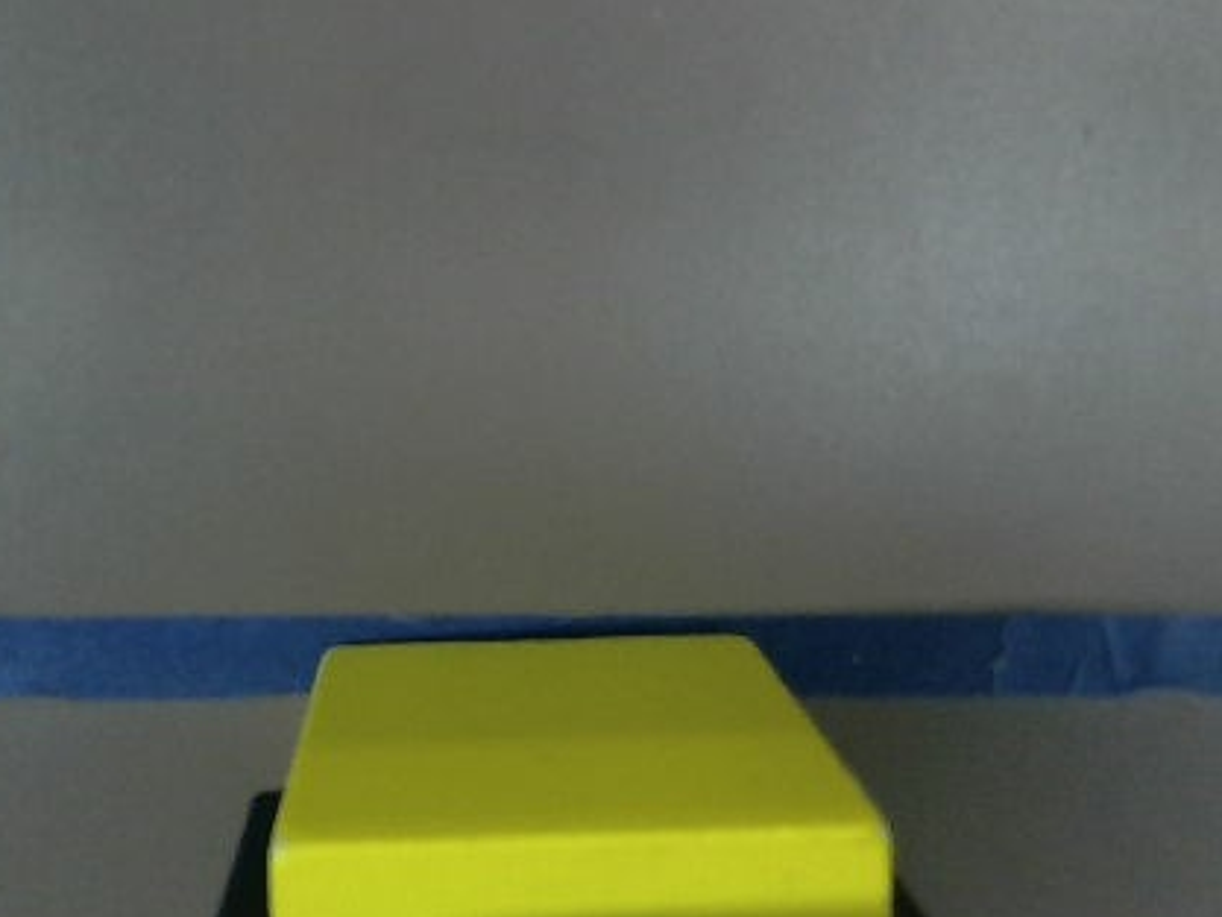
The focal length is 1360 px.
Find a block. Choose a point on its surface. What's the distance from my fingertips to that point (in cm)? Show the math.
Where the fingertips would meet: at (543, 861), depth ≈ 16.0 cm
Block: at (596, 854), depth ≈ 11.2 cm
Forward = object depth − fingertip depth = 11.2 − 16.0 = -4.8 cm
Right of the fingertips ≈ 0.1 cm
Down from the fingertips ≈ -1.8 cm
Total distance = √(forward² + right² + down²) = √((-4.8)² + 0.1² + (-1.8)²) = 5.1 cm
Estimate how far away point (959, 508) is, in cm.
15.9
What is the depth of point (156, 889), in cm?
16.3
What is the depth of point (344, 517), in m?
0.159
